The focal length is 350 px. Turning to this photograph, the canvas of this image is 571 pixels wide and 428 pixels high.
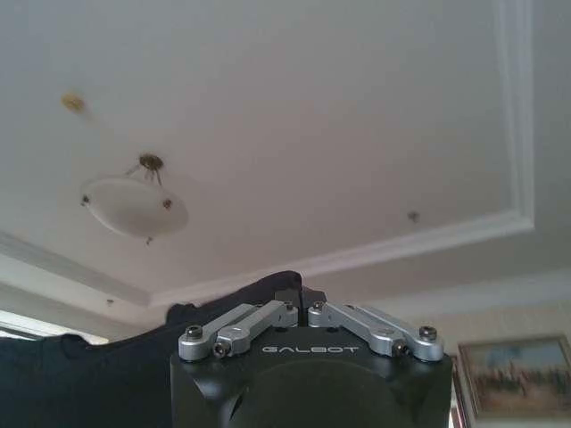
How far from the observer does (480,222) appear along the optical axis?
231.9 cm

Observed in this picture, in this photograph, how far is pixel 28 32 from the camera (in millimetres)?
1313

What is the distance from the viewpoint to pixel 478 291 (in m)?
2.917

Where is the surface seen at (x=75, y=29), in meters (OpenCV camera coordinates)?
(-0.781, -0.708, 1.310)

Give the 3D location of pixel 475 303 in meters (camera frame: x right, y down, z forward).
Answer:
(1.643, 0.737, 2.936)

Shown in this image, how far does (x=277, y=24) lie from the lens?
130.2cm

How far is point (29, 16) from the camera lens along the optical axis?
1267 mm

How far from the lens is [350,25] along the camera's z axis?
51.68 inches

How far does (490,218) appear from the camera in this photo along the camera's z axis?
90.52 inches

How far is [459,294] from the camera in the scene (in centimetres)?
299.8

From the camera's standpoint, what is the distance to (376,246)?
262.5cm
